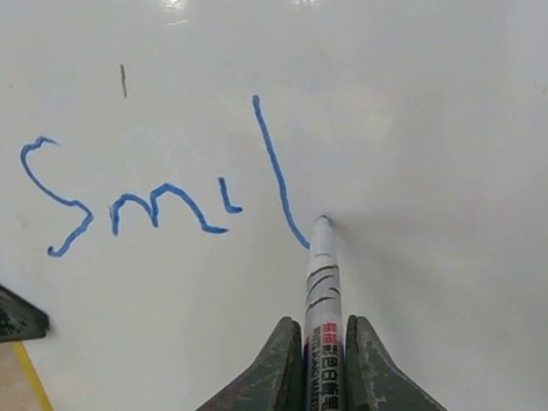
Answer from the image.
In this picture, how far from the camera is the spot at pixel (441, 202)?
around 18.7 cm
In this picture, how far from the camera is the spot at pixel (502, 67)?
around 16.3 cm
In this picture, how far from the camera is the spot at pixel (525, 60)?
around 16.0 cm
